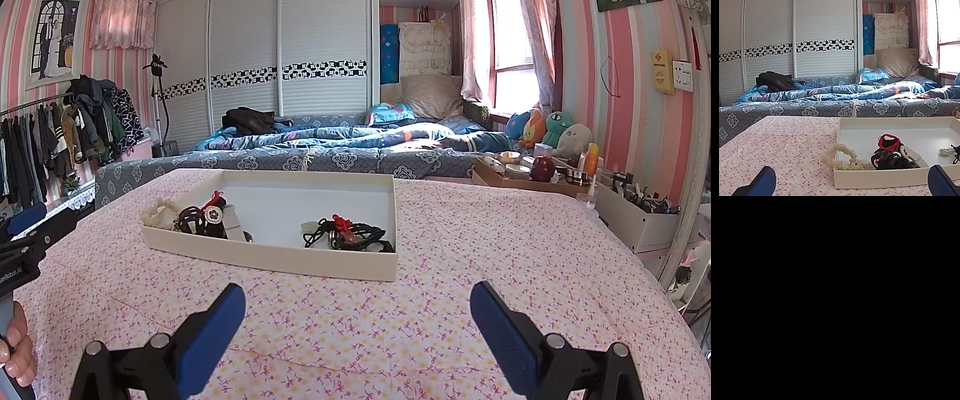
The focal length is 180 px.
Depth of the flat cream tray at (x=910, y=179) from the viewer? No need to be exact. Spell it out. twenty-four centimetres
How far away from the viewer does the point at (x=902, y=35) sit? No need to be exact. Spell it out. two hundred seventy-five centimetres
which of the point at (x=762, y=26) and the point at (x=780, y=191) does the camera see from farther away the point at (x=762, y=26)
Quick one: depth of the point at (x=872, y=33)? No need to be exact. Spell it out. two hundred ninety-one centimetres
